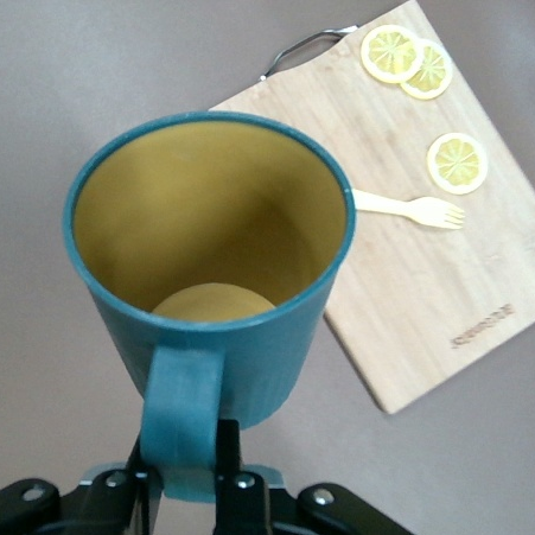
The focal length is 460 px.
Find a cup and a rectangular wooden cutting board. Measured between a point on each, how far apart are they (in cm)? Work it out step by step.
Cup: at (209, 220), depth: about 18.5 cm
Rectangular wooden cutting board: at (425, 299), depth: about 42.8 cm
Difference across the image: about 20.0 cm
Depth difference = 42.8 - 18.5 = 24.3 cm
Straight-line distance = sqrt(difference across the image^2 + depth difference^2) = sqrt(20.0^2 + 24.3^2) = 31.5 cm
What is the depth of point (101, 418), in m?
0.418
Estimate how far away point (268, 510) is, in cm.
10.6
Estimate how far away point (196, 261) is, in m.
0.206
